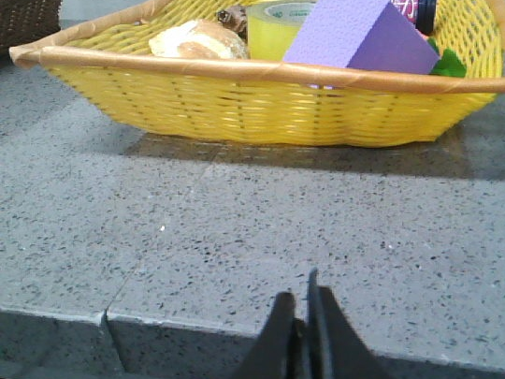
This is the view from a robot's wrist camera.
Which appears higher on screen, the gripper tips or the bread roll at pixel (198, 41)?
The bread roll at pixel (198, 41).
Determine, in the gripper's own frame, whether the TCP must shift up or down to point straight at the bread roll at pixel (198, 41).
Up.
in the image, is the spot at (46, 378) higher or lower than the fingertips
Lower.
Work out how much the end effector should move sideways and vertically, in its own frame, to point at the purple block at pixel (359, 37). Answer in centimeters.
Right: 3.0 cm, up: 6.5 cm.
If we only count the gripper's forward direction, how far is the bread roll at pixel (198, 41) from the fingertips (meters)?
Approximately 0.248 m.
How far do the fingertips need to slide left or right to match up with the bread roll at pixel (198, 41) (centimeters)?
Left: 7.4 cm.
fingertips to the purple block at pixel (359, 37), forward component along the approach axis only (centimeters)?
Approximately 17.1 cm.
